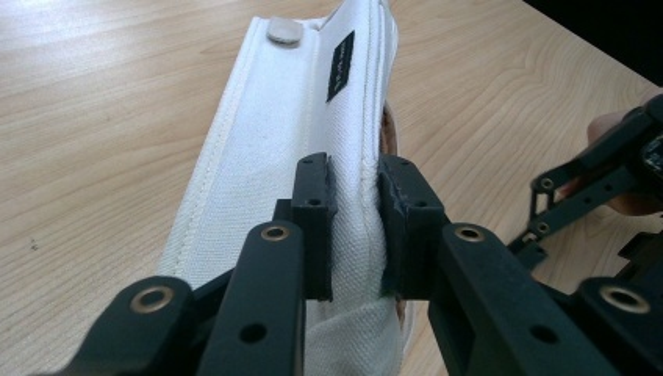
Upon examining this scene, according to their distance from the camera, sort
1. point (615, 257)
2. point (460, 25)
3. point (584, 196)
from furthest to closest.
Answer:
point (460, 25)
point (615, 257)
point (584, 196)

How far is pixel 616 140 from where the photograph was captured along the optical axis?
165mm

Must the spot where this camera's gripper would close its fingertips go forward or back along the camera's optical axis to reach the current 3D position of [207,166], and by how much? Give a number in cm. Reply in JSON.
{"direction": "forward", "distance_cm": 7.5}

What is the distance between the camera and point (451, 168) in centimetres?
24.7

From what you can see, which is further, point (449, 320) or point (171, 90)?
point (171, 90)

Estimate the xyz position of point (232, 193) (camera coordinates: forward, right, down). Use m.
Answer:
(0.179, -0.053, 0.003)

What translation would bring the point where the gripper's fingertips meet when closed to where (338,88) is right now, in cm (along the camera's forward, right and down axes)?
(4.5, -0.7, -4.8)

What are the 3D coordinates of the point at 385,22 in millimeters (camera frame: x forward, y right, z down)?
(175, 28, -86)

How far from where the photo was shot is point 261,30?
25.6 centimetres

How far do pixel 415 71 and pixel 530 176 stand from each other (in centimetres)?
13.3

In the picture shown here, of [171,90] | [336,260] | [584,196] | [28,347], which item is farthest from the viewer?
[171,90]

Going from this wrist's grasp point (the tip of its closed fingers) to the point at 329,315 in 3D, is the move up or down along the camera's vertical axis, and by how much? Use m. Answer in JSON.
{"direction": "down", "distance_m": 0.034}

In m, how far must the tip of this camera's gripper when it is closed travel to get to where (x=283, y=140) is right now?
0.10

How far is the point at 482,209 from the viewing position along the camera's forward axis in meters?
0.23

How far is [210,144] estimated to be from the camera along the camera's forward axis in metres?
0.20

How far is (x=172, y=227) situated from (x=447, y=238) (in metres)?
0.14

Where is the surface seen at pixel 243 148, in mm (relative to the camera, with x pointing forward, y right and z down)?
(196, -51, -23)

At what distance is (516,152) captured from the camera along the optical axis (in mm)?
281

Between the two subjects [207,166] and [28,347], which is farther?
[207,166]

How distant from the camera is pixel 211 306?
0.228 feet

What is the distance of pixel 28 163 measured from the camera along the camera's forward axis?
166 millimetres

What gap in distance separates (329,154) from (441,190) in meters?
0.13

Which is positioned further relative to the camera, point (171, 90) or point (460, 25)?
point (460, 25)

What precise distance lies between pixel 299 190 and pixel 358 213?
1.9cm

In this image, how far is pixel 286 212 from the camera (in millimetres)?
93

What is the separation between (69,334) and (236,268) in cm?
11.7
